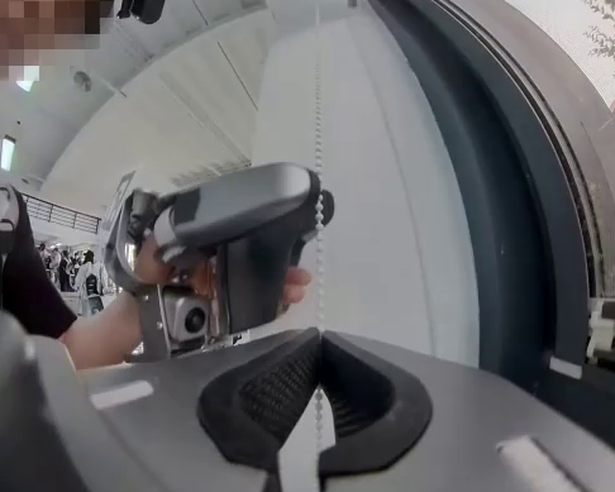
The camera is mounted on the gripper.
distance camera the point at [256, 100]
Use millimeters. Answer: 1661 mm
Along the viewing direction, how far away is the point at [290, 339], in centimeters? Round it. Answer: 9 cm
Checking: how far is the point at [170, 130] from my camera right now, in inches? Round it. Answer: 74 in
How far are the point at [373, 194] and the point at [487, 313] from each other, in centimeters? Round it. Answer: 16 cm
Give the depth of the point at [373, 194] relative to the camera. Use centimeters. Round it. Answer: 19 cm
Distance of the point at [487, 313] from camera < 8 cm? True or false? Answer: false
